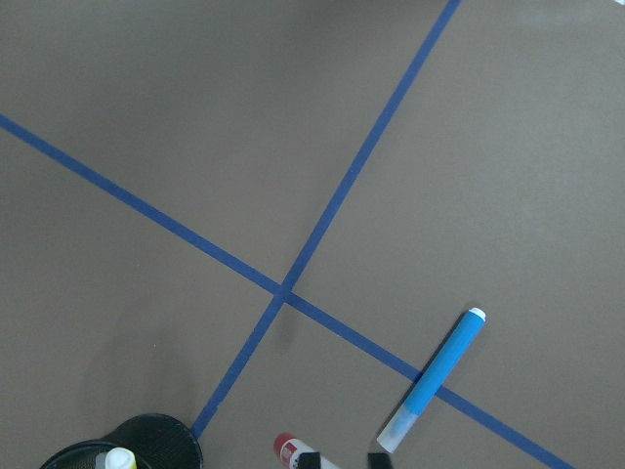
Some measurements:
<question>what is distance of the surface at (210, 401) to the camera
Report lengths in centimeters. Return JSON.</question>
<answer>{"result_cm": 37.0}</answer>
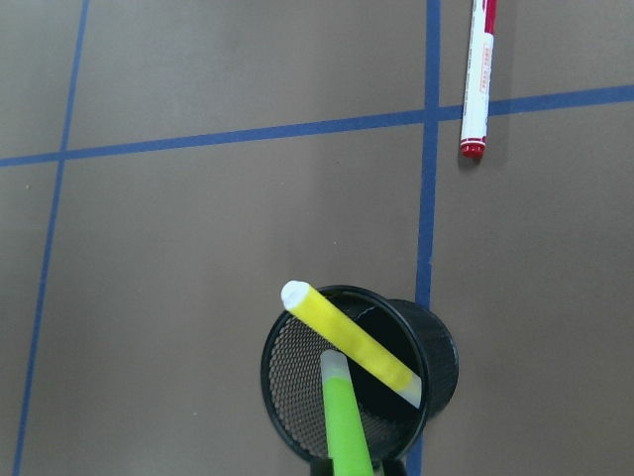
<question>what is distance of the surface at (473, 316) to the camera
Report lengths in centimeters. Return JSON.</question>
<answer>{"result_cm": 32.0}</answer>
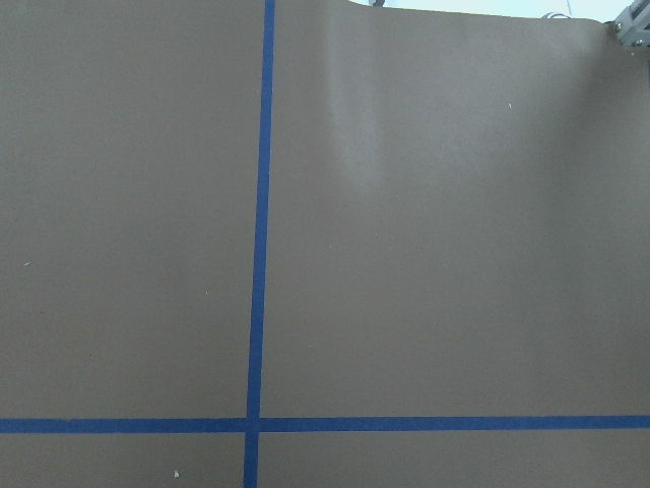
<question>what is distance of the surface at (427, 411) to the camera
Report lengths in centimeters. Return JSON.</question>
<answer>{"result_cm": 37.1}</answer>
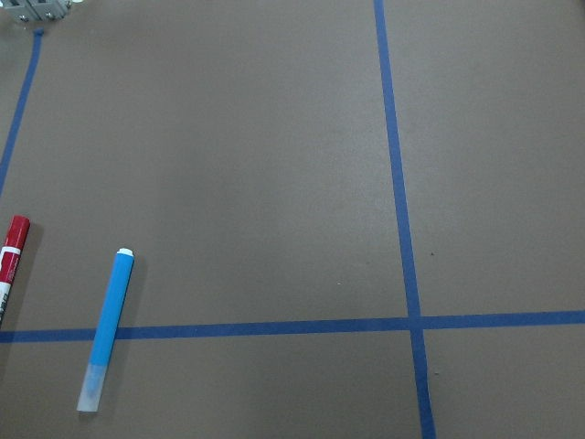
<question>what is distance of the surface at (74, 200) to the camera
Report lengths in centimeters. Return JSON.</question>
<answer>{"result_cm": 41.5}</answer>
